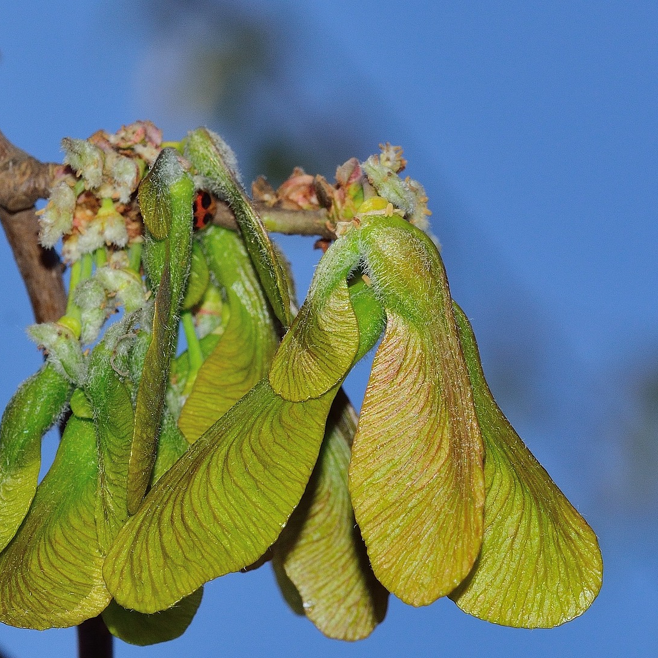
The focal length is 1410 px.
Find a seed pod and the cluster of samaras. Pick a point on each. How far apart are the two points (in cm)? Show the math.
Seed pod: pixel (8, 476), depth: about 13.9 cm
Cluster of samaras: pixel (259, 415), depth: about 12.9 cm
Gap in the image plane: about 2.6 cm
Depth gap = 13.9 - 12.9 = 1.0 cm
Distance = sqrt(gap in the image plane^2 + depth gap^2) = sqrt(2.6^2 + 1.0^2) = 2.8 cm
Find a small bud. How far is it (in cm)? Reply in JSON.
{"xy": [57, 215], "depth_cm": 15.6}
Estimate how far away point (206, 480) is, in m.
0.127
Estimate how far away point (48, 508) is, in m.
0.138
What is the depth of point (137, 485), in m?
0.131
